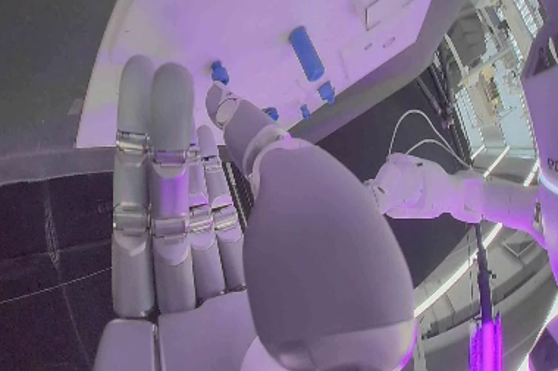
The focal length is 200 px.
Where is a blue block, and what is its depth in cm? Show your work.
Position in the image: (312, 66)
Endpoints: (294, 29), (318, 78)
Apparent size = √((318 - 294)² + (78 - 29)²) = 55 px
Physical size ≈ 4.4 cm
Depth = focal length · physical size / apparent size = 200 · 4.4 / 55 = 16.0 cm
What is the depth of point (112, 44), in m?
0.098
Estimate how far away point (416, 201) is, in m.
0.318
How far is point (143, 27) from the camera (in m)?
0.100
